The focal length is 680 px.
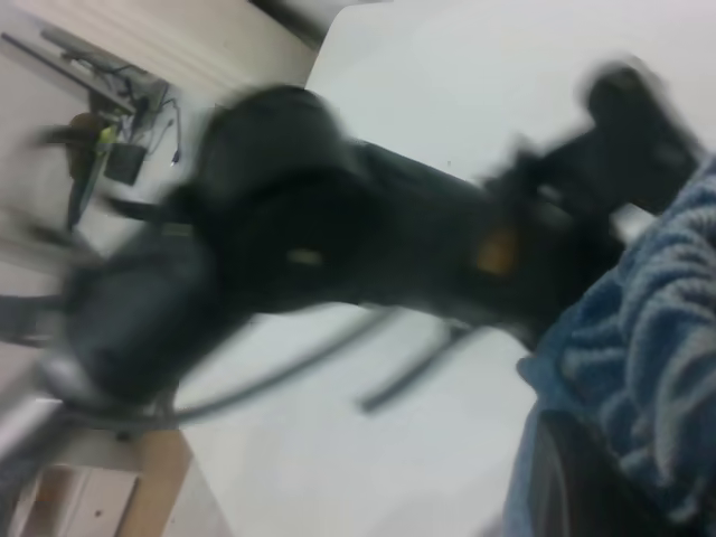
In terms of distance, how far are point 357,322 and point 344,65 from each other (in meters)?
0.348

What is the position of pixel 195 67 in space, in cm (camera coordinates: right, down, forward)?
(-24.7, -32.7, 108.2)

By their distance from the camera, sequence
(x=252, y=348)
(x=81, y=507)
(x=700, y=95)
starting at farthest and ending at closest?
(x=81, y=507), (x=252, y=348), (x=700, y=95)

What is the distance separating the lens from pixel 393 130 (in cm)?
68.7

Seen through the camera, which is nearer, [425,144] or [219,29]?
[425,144]

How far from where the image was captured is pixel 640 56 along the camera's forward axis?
465mm

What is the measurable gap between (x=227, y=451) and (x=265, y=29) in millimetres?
673

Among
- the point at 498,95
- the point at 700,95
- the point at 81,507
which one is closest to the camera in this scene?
the point at 700,95

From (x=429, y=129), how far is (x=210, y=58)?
0.573 meters

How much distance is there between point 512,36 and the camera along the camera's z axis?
578mm

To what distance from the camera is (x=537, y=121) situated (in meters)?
0.524

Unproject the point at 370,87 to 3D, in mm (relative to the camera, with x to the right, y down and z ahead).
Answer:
(21, -205, 750)

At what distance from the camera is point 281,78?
3.725 feet

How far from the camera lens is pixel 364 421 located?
58.7 cm

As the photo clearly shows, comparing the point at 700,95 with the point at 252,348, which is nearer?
the point at 700,95

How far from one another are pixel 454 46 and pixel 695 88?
0.269 meters

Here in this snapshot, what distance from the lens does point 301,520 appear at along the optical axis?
2.026 feet

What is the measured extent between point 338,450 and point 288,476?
0.081 m

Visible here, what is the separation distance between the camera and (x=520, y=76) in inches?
21.87

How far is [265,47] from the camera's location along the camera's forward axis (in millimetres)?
1104

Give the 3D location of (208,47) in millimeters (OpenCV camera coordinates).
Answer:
(-224, -356, 1073)

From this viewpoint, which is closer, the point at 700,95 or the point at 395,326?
the point at 700,95

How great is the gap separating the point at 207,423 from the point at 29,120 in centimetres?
203.8
